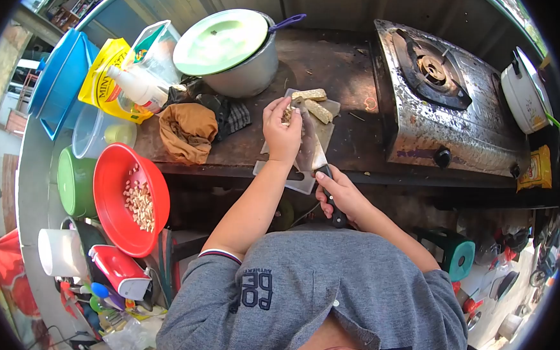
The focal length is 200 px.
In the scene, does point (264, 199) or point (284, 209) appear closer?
point (264, 199)

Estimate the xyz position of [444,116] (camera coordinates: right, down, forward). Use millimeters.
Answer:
(354, -123, 296)

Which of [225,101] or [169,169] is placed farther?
[169,169]

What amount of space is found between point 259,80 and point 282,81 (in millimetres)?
83

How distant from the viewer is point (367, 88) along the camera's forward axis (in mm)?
451

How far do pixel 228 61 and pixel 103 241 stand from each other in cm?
92.6

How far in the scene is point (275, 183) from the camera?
1.152 feet

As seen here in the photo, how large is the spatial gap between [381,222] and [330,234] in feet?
0.336

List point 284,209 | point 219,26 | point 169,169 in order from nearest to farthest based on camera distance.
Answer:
point 219,26, point 169,169, point 284,209

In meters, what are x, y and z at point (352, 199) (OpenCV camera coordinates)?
(0.123, 0.041, 0.319)

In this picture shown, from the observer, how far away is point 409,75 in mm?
310

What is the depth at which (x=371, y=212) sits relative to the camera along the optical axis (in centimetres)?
31.3

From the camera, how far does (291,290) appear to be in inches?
7.73

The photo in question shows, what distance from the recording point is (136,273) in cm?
40.5

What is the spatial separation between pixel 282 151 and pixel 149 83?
1.350 ft

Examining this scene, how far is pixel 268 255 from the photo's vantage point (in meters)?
0.237

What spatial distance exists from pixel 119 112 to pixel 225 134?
0.368 meters

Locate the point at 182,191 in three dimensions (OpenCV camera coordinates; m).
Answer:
(-0.656, 0.113, 1.210)

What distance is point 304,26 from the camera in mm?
514

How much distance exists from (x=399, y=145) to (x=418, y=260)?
226mm

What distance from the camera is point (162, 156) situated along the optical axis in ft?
1.677

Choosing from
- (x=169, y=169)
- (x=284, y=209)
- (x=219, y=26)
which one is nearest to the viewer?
(x=219, y=26)
